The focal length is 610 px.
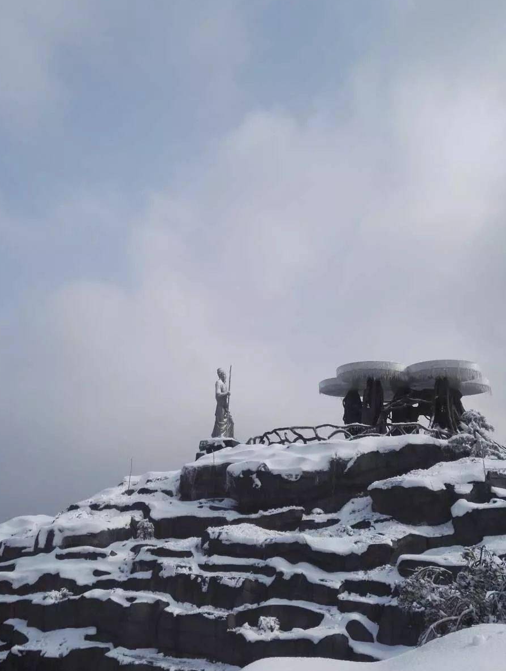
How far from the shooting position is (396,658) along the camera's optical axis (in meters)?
7.96

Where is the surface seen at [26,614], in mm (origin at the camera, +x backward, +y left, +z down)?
(-22675, 8453, 10407)

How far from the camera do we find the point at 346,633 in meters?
17.8

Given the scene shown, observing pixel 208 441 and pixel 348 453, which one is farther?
pixel 208 441

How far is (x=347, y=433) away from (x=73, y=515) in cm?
1396

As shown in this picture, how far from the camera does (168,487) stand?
1167 inches

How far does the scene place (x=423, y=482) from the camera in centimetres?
2280

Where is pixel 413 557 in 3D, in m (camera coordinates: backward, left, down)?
(-19.29, -4.99, 6.92)

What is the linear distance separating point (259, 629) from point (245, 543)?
12.9 ft

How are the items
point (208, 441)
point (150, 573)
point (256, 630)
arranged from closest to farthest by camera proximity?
point (256, 630) < point (150, 573) < point (208, 441)

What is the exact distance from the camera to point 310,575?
19902 mm

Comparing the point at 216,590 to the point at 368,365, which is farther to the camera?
the point at 368,365

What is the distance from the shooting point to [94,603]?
21500 mm

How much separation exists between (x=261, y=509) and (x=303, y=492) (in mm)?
2033

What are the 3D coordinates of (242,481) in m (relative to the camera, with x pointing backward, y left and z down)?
(-26.47, 0.45, 6.32)

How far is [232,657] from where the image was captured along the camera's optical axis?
18.6 m

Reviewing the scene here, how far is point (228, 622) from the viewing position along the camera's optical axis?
1920 centimetres

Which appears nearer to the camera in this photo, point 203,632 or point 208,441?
point 203,632

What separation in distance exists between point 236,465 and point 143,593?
7.29 metres

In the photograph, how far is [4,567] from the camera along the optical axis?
25.8 m

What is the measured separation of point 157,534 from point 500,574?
15.8 meters

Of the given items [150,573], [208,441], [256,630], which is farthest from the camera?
[208,441]

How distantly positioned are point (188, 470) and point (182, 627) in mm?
9659
